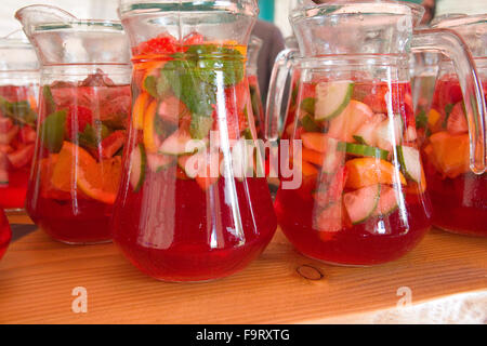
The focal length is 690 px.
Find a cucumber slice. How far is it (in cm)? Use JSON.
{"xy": [137, 167], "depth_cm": 57.3}
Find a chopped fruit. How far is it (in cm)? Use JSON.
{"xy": [371, 173], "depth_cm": 58.6}
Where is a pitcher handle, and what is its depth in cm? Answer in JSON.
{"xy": [278, 91], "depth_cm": 68.4}
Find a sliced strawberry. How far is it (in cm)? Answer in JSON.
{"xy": [458, 120], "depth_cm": 67.2}
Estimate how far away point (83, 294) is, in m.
0.571
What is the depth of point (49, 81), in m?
0.651
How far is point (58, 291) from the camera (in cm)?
57.6
